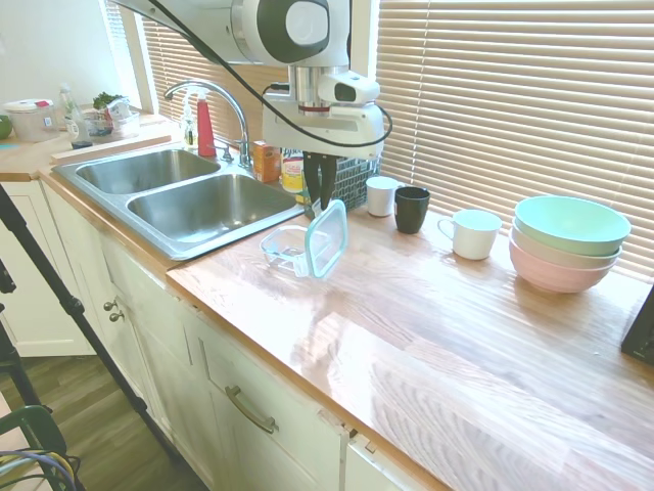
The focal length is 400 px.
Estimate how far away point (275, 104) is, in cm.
61.4
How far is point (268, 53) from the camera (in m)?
0.461
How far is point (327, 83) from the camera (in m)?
0.537
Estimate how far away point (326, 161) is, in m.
0.620
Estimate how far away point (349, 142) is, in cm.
57.8
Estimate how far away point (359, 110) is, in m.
0.542
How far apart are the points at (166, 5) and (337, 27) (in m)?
0.207
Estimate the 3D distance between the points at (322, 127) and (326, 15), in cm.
15.0
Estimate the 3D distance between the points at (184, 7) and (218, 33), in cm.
4.6
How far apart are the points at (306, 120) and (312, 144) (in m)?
0.037
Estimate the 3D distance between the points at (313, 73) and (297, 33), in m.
0.080
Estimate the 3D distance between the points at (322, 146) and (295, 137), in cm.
4.9
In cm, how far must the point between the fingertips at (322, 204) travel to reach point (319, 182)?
3.9
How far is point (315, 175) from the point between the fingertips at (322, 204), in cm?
5.5
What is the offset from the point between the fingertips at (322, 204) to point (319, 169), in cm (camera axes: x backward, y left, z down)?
4.1, 0.4, -5.1
